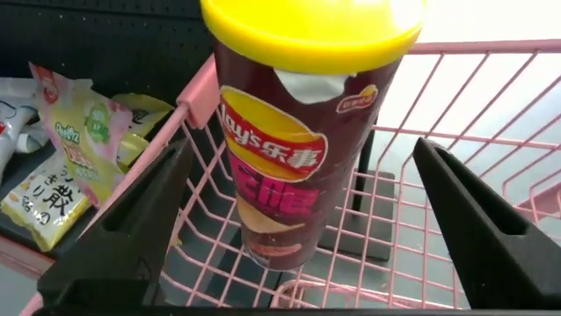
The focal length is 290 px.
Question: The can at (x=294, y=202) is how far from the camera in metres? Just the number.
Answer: 0.143

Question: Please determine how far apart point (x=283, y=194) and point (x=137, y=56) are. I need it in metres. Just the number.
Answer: 0.454

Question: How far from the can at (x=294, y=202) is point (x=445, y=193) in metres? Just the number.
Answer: 0.068

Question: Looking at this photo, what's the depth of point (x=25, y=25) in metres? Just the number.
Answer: 0.532

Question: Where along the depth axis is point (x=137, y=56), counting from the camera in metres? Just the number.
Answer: 0.477

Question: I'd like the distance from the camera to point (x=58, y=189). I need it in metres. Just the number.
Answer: 0.416

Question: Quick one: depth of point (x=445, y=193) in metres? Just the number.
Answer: 0.098

